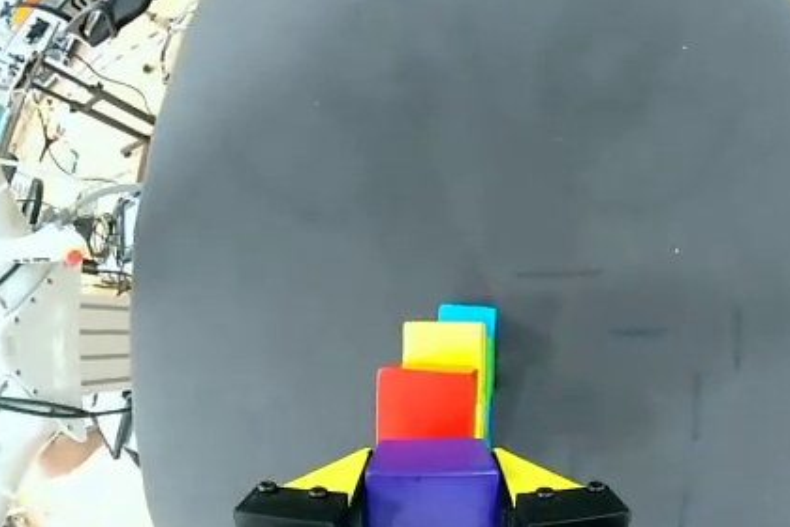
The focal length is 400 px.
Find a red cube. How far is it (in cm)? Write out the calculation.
Pixel: (420, 403)
Edges: (377, 404), (474, 404)
Size in the image = 474 - 377 = 97 px
Actual size ≈ 3.1 cm
Distance = focal length × actual size / size in the image = 400 × 3.1 / 97 = 12.8 cm
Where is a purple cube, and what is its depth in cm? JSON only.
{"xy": [431, 488], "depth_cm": 8.2}
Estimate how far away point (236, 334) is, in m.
0.265
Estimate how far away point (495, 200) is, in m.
0.236
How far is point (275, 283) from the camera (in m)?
0.260
